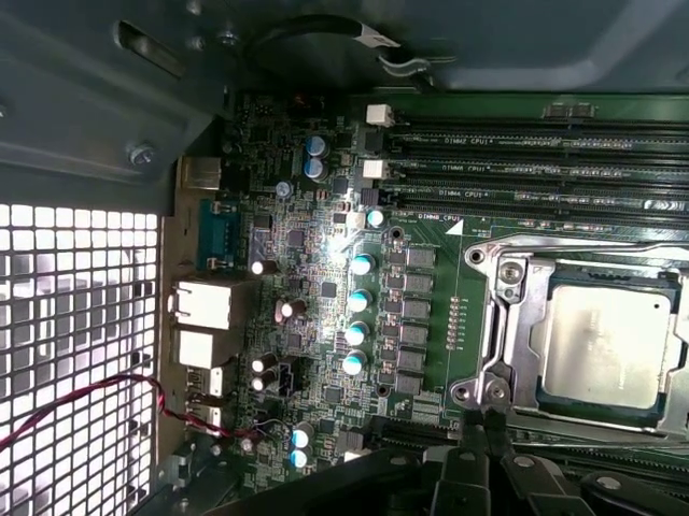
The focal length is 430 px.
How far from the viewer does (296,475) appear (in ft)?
0.63

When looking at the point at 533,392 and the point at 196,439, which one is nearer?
the point at 533,392

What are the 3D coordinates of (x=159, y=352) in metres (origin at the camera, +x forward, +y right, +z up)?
(0.164, -0.070, -0.033)

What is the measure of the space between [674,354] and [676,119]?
82 millimetres

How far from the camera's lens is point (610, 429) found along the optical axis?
157mm

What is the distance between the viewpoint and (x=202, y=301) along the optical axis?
0.17 meters

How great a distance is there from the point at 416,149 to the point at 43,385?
0.14 m

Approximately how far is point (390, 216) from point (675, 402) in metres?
0.12

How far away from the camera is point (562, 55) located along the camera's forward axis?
0.14m

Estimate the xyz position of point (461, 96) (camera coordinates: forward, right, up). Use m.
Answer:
(0.165, 0.046, 0.066)

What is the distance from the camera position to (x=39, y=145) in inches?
3.81

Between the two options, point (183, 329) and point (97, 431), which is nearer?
point (97, 431)

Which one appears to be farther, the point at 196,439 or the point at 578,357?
the point at 196,439

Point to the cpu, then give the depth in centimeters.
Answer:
[599,345], 15.2 centimeters

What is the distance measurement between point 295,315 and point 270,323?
1.7 centimetres

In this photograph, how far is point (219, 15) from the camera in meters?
0.12

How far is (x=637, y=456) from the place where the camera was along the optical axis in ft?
0.52

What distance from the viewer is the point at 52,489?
123mm
